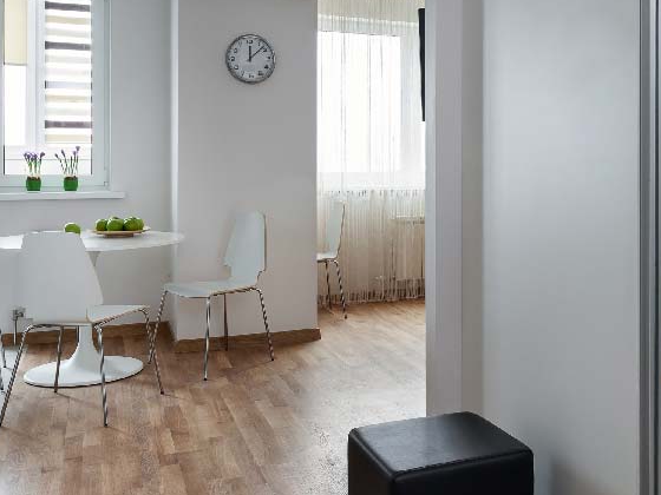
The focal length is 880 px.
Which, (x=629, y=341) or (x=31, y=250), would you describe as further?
(x=31, y=250)

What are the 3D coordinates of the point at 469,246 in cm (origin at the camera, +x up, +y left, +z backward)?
(0, -46, -281)

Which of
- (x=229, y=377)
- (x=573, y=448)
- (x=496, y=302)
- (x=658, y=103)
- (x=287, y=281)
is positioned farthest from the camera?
(x=287, y=281)

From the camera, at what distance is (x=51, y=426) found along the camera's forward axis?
13.9 feet

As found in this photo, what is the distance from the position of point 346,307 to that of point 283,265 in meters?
1.38

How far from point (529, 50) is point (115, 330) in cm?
452

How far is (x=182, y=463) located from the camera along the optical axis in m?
3.65

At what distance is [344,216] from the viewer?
7.50m

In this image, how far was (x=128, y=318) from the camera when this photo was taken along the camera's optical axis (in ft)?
21.3

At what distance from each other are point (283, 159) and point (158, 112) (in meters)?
1.10

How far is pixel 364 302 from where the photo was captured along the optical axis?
7.66 meters

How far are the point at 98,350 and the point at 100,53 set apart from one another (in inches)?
94.4

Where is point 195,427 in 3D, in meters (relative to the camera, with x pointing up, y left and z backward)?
(-0.82, 0.59, -4.17)

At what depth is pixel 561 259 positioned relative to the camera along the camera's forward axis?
90.2 inches

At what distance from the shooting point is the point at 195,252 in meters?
5.94

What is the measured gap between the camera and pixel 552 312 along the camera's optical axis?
233 cm

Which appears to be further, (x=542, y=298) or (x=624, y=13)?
(x=542, y=298)

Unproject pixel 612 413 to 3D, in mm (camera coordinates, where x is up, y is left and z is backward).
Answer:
(-405, -688, -2054)

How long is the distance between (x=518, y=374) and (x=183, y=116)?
3758mm

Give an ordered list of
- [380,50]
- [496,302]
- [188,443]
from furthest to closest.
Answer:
[380,50]
[188,443]
[496,302]

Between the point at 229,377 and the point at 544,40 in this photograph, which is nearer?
the point at 544,40

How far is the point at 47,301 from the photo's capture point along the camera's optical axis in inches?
178

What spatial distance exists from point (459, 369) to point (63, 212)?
165 inches
